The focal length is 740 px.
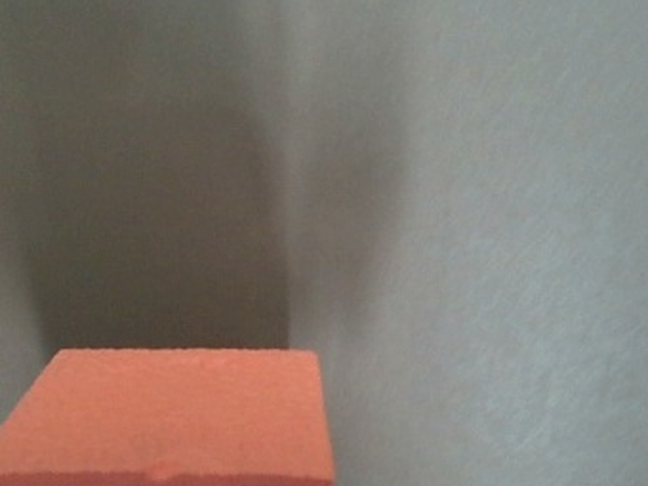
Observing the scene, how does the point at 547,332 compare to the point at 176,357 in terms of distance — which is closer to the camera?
the point at 176,357

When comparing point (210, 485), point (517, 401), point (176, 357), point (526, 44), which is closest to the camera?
point (210, 485)

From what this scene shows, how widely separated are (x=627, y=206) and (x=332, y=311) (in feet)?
0.240

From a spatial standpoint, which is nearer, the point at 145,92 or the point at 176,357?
the point at 176,357

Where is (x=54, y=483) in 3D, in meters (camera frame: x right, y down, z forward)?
(-0.042, 0.037, 0.108)

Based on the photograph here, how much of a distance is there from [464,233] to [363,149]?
3.2 cm

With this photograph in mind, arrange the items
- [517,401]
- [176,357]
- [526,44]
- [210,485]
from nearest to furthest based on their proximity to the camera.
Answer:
[210,485] < [176,357] < [526,44] < [517,401]

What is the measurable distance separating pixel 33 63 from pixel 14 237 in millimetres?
46

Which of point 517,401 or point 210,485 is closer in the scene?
point 210,485

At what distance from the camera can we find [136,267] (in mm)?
193

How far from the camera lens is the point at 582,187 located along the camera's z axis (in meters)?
0.182

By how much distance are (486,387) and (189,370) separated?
0.277ft

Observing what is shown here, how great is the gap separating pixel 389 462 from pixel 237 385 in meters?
0.076

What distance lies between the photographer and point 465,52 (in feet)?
0.579

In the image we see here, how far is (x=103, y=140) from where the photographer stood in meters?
0.185

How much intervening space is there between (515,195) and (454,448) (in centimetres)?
6.9

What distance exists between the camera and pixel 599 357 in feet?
0.630

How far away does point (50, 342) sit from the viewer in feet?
0.653

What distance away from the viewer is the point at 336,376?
0.648 ft

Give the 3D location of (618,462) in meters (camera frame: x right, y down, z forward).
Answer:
(0.076, 0.057, 0.199)

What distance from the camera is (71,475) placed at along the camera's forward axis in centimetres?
10.8

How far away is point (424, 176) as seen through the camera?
0.603 feet

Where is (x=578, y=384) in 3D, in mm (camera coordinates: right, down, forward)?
(64, 36, 194)
